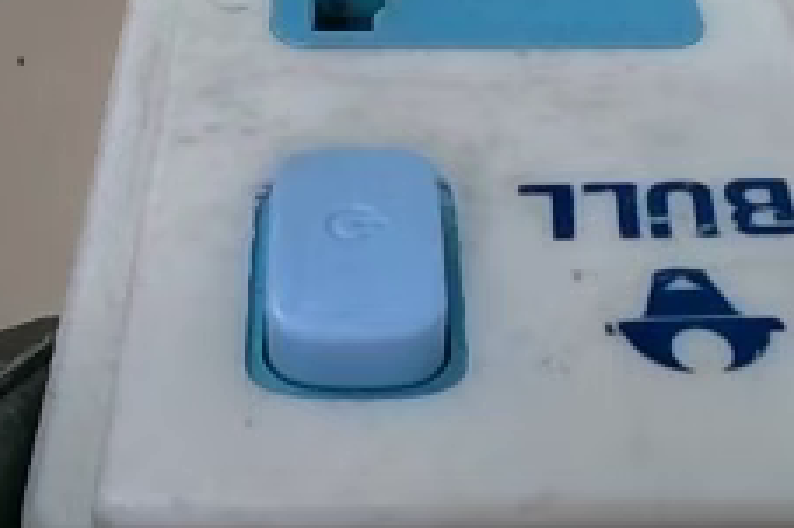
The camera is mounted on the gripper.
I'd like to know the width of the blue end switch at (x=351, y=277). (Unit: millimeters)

10 millimetres

